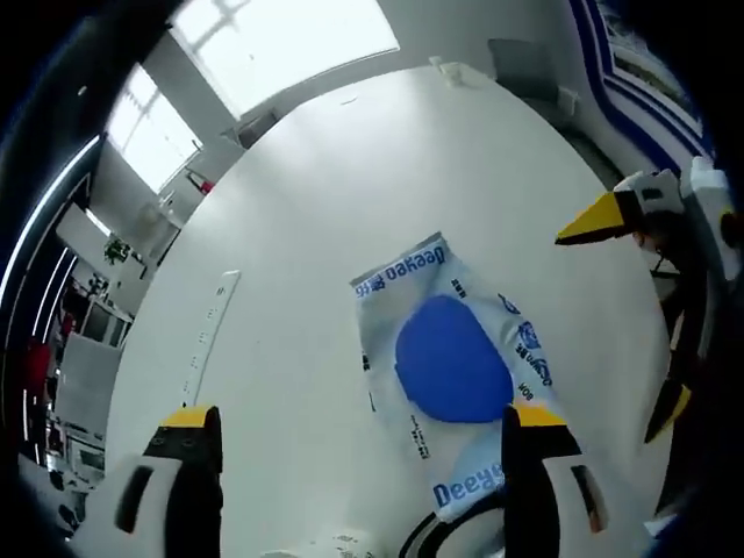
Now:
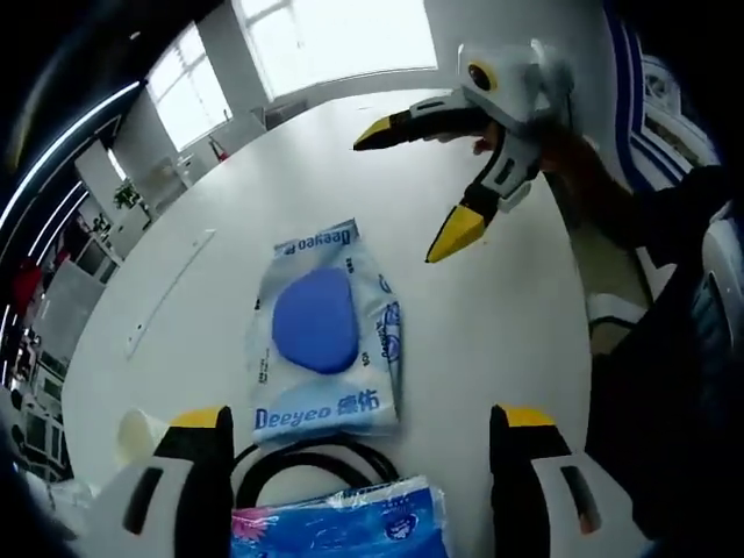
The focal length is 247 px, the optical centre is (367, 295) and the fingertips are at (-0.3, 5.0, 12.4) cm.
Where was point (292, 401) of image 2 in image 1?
[469, 463]
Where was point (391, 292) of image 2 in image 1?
[518, 312]
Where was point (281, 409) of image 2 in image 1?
[460, 476]
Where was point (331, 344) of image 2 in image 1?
[488, 388]
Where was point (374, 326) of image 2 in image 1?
[516, 353]
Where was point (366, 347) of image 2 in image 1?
[519, 379]
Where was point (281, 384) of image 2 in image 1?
[450, 450]
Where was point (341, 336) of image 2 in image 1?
[493, 375]
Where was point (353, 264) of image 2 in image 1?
[463, 286]
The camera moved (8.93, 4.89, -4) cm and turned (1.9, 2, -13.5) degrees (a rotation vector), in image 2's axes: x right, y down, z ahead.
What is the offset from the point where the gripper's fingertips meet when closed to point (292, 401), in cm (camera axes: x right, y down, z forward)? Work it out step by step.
In image 1: (469, 463)
Lens distortion: too large to triangulate
Depth by eye ≈ 16.0 cm
Right of the camera ≈ -5.4 cm
Down from the camera ≈ 7.6 cm
From the fingertips = (right, down, depth) − fingertips = (-5.4, 7.6, 16.0) − (-0.3, 5.0, 12.4) = (-5.1, 2.6, 3.6) cm
Between the fingers? no
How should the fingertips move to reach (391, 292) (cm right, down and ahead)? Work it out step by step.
In image 1: (518, 312)
Lens distortion: too large to triangulate
Depth by eye ≈ 22.0 cm
Right of the camera = (x − centre x) × depth / focal length = (391 − 367) × 22.0 / 247 = 2.1 cm
Down from the camera = (y − centre y) × depth / focal length = (292 − 295) × 22.0 / 247 = -0.3 cm
From the fingertips = (right, down, depth) − fingertips = (2.1, -0.3, 22.0) − (-0.3, 5.0, 12.4) = (2.4, -5.3, 9.6) cm
Between the fingers? no
